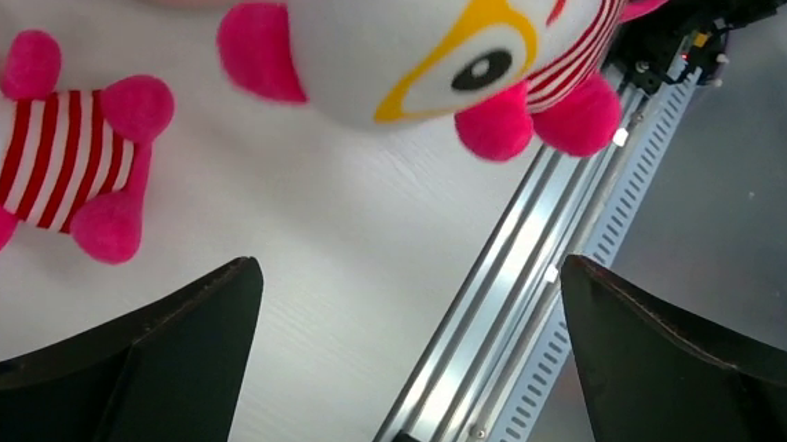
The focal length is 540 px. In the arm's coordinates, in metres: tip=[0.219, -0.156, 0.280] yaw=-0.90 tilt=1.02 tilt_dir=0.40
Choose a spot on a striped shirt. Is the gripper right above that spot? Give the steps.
Striped shirt: pixel (65, 159)
Where the gripper would land: (266, 259)
Gap right in the picture ≈ -0.118 m
Gap up in the picture ≈ 0.055 m
Picture right, in the arm's axes = (cos(yaw), sin(yaw)) = (cos(-0.90), sin(-0.90)) = (0.622, -0.783)
Picture up, in the arm's axes = (-sin(yaw), cos(yaw)) = (0.783, 0.622)
Move = gap right × picture right + gap up × picture up = -0.118 × (0.622, -0.783) + 0.055 × (0.783, 0.622) = (-0.030, 0.127) m
Goal = tip + move = (0.219, -0.156) + (-0.030, 0.127) = (0.189, -0.029) m
Distance to move = √((-0.030)² + 0.127²) = 0.130 m
Lined up (within 0.02 m)? 0.130 ≥ 0.02, so no
